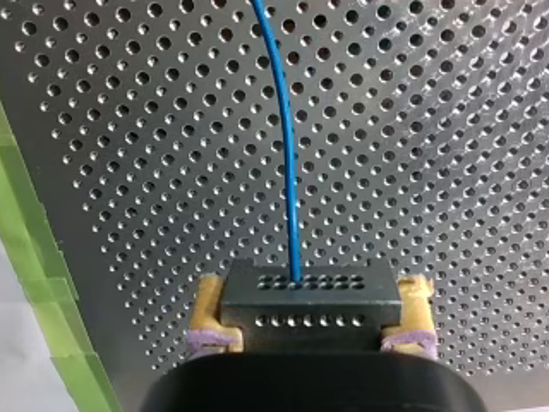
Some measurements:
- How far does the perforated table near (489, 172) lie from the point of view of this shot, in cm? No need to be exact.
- 38 cm
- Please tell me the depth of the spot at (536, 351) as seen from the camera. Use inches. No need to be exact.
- 19 in
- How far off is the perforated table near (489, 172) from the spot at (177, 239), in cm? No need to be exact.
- 25 cm
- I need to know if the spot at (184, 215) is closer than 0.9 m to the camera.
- yes
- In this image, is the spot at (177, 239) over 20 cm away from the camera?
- yes
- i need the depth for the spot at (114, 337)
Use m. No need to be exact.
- 0.48 m
